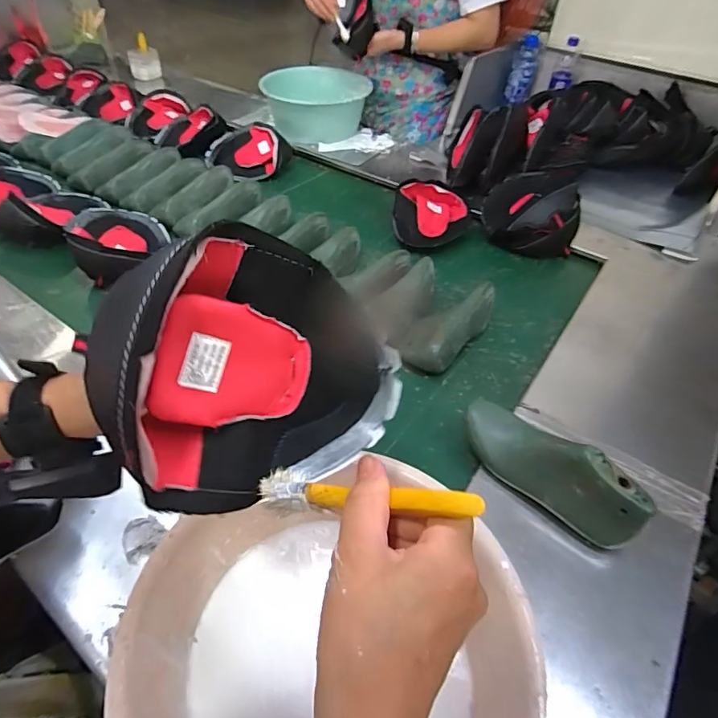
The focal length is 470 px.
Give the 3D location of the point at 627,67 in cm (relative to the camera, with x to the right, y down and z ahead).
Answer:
(76.6, -83.3, 133.8)

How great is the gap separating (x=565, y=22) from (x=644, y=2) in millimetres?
203

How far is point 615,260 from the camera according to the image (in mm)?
997

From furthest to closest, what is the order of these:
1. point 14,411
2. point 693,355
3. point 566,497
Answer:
point 693,355 > point 566,497 > point 14,411

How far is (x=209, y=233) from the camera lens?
0.278 m

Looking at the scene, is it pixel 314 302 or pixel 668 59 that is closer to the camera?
pixel 314 302

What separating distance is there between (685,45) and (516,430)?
4.317 feet

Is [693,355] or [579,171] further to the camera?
[579,171]

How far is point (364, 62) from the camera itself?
4.652 ft

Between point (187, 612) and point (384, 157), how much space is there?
4.062ft

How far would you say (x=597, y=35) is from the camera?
135.1cm

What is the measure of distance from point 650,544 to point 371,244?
0.736 m

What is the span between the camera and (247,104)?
5.004ft

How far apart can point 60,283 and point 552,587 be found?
92.5cm

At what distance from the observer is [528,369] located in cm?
77.7

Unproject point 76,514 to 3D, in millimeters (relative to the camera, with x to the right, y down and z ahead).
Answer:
(-320, 175, 529)

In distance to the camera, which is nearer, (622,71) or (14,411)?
(14,411)

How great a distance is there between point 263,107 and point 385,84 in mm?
409

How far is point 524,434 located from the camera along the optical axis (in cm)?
59.9

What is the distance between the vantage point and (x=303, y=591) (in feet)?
1.490

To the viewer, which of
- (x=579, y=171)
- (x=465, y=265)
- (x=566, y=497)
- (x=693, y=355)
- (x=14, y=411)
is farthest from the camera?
(x=579, y=171)

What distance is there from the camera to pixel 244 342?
30.3cm

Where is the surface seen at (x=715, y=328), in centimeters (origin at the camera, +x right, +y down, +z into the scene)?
(62.5, -5.6, 84.2)
